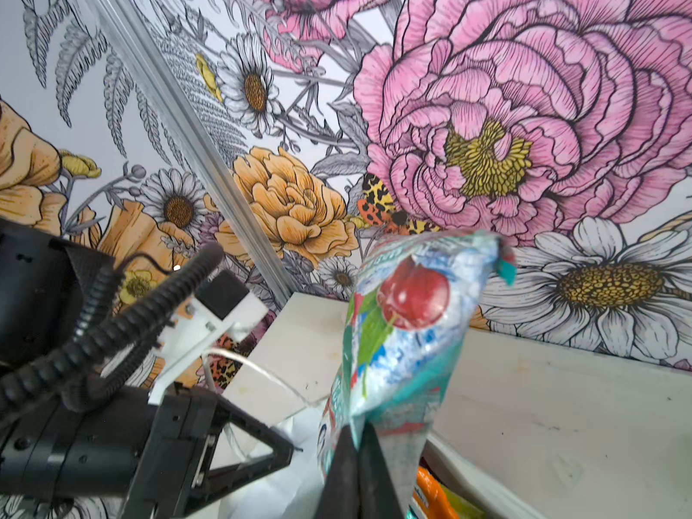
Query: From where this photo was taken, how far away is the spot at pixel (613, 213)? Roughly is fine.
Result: The distance from the camera to the spot at pixel (613, 213) is 31 centimeters.
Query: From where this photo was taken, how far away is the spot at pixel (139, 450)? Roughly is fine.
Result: The distance from the camera to the spot at pixel (139, 450) is 16 centimeters.
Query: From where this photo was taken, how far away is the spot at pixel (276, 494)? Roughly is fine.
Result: The distance from the camera to the spot at pixel (276, 494) is 23 centimeters.
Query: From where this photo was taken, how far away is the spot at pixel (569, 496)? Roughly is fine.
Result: The distance from the camera to the spot at pixel (569, 496) is 33 centimeters.
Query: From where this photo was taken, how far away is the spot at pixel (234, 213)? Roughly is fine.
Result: The distance from the camera to the spot at pixel (234, 213) is 60 centimeters.
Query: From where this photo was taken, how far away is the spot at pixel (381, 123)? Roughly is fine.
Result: The distance from the camera to the spot at pixel (381, 123) is 37 centimeters.
